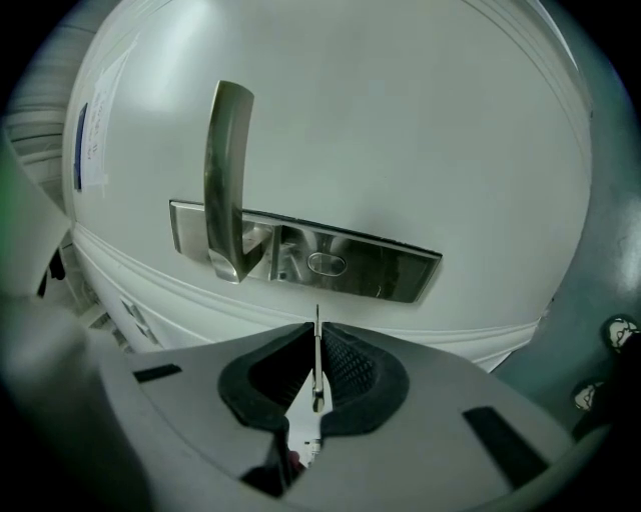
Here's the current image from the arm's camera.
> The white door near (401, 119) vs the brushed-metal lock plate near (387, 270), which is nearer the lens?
white door
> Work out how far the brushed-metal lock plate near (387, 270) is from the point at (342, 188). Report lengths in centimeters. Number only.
9.1
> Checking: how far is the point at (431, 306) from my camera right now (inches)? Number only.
6.8
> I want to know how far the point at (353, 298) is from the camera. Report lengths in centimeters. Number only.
17.4
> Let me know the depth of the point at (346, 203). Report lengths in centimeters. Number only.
12.8
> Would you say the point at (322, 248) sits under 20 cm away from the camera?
Yep
